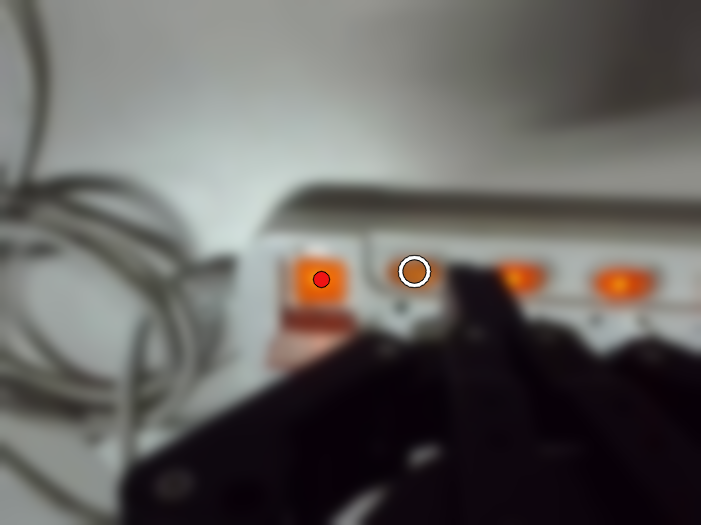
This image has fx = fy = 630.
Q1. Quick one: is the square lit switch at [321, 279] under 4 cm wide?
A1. Yep

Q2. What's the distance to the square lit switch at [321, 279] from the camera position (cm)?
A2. 26.8 cm

